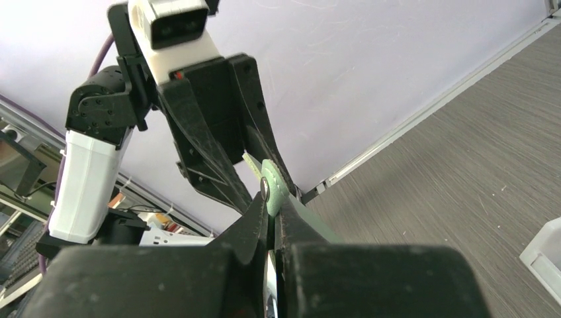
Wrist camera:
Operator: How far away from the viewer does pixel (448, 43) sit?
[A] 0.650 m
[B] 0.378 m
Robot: A
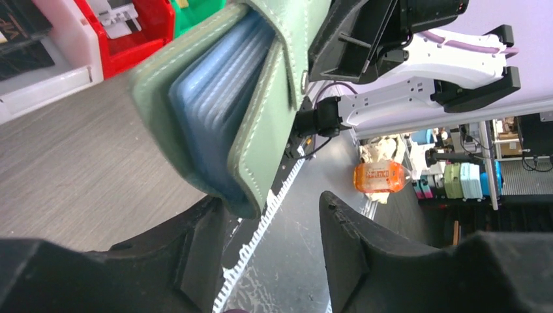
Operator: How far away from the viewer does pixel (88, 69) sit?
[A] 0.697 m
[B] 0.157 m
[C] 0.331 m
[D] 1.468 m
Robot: C
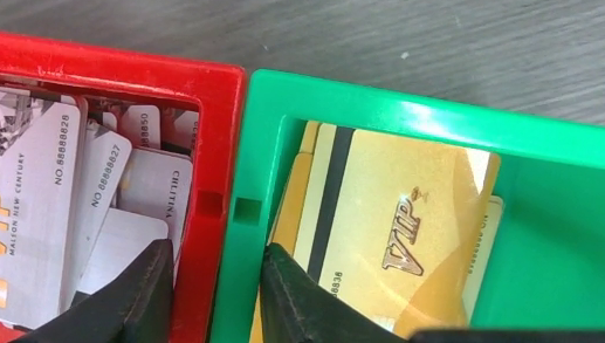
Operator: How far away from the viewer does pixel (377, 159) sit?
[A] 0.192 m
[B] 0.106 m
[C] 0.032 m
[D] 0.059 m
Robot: A
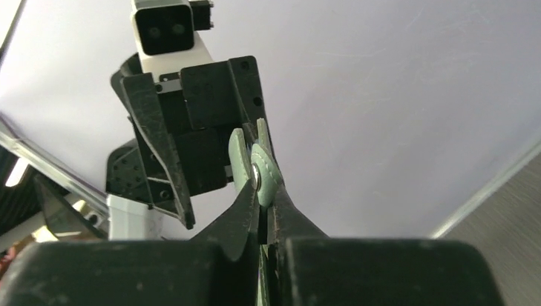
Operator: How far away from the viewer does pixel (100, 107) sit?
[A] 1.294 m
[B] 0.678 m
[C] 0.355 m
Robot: B
